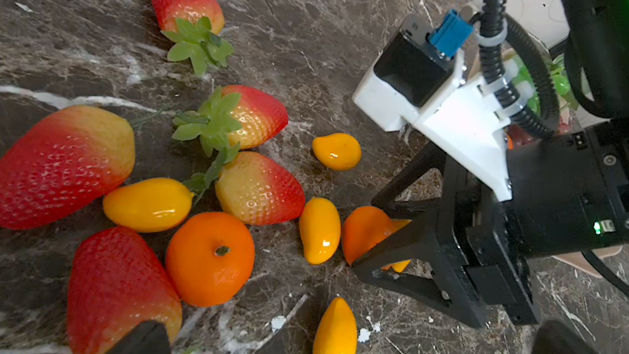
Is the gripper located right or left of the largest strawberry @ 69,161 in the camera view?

right

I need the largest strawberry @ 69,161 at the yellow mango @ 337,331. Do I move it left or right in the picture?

right

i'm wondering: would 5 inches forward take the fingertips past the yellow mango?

yes

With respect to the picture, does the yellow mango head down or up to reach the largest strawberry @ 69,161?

up

